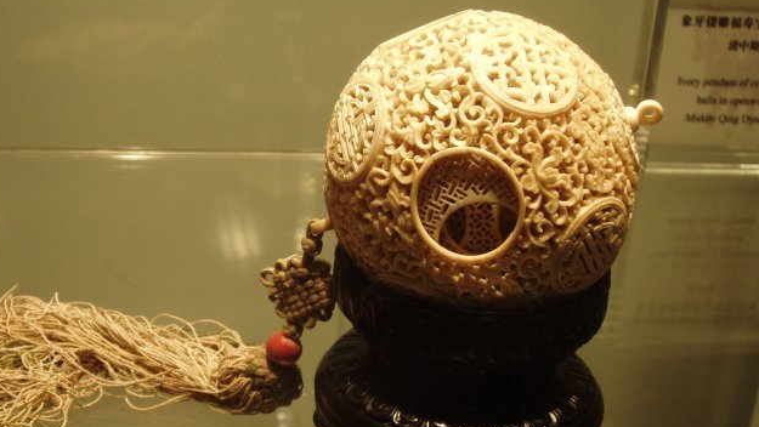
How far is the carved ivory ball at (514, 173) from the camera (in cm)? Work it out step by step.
Edges: (330, 118), (660, 118)
Physical span ≈ 7.3 cm
Span in pixels = 660 - 330 = 330 px
Focal length ≈ 1090 px
Distance = focal length * physical span / span in pixels = 1090 * 7.3 / 330 = 24.1 cm
